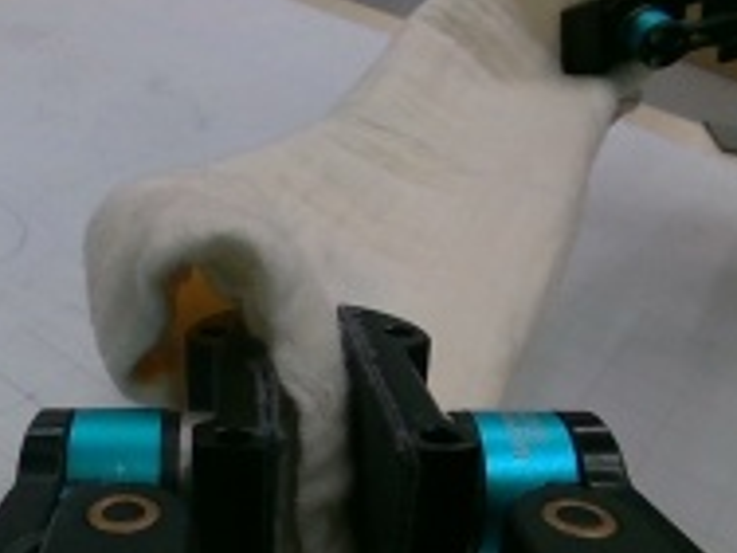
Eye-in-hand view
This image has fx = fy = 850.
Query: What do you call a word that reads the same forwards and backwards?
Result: A palindrome
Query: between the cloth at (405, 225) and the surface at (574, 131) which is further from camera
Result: The surface at (574, 131)
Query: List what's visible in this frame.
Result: A cream cloth with something orange inside its fold, black gripper fingers with teal parts, another black and teal device at the top right, and a pale surface.
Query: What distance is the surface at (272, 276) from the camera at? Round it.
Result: 0.10 m
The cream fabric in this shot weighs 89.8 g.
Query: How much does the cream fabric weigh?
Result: It weighs 89.8 g.
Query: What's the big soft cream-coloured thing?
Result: A piece of cloth
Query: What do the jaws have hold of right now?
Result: The edge of a cream cloth
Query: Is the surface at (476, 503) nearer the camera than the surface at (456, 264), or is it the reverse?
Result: The surface at (476, 503)
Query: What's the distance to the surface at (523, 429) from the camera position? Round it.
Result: 0.09 m
